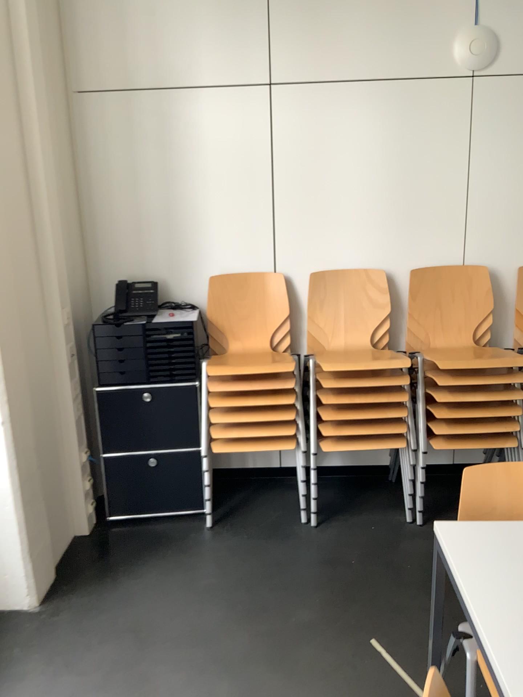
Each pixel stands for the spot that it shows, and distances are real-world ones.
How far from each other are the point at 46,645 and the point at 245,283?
184 cm

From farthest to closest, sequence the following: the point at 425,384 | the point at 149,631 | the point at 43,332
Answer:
the point at 425,384
the point at 43,332
the point at 149,631

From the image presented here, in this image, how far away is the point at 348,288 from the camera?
3035mm

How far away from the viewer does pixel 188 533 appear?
113 inches

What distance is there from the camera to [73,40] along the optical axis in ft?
9.33

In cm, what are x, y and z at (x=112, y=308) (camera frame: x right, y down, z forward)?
(-78, -17, 306)

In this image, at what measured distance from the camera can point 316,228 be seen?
10.0 feet

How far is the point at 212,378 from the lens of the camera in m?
2.74

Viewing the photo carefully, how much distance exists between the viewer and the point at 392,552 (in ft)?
8.71

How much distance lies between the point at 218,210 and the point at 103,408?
117 centimetres

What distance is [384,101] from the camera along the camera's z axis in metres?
2.90

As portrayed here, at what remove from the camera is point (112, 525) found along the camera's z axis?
2951 millimetres

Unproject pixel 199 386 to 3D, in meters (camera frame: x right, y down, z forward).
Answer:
(-0.31, 0.23, 2.89)

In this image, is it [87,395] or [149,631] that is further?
[87,395]

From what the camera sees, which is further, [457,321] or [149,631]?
[457,321]

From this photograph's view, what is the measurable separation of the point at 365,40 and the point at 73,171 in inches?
62.6

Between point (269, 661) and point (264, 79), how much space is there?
8.42 ft

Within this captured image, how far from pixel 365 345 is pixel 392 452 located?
563 millimetres

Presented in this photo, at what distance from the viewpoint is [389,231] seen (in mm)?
3059

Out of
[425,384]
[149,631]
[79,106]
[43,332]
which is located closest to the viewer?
[149,631]

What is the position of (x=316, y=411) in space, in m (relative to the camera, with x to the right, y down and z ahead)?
(0.26, 0.33, 2.71)

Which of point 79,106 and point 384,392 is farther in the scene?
point 79,106

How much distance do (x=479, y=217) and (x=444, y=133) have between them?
1.53 ft
